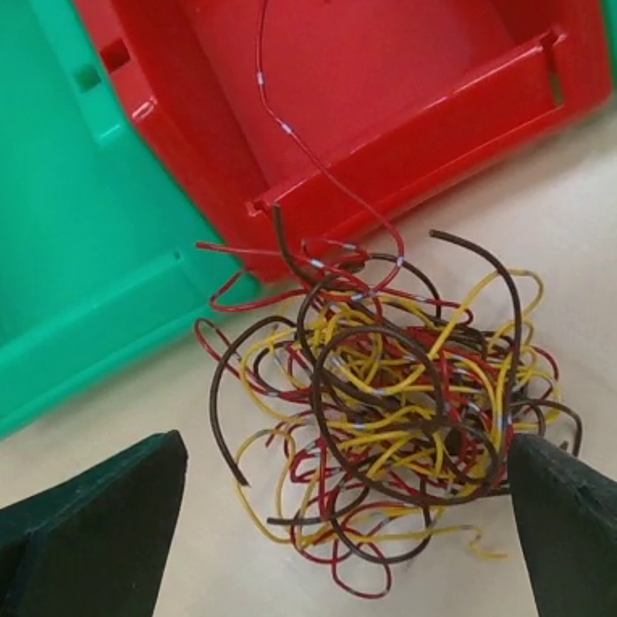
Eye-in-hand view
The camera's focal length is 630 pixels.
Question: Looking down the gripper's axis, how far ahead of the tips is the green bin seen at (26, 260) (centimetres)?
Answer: 11.3 centimetres

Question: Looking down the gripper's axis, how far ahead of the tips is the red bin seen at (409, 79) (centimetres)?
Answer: 13.9 centimetres

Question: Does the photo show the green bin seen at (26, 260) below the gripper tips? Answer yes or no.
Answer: No

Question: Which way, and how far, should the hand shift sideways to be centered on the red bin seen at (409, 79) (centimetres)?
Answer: Right: 2.0 centimetres

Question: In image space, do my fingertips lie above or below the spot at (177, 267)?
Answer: Below

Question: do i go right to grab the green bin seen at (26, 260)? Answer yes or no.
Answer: No

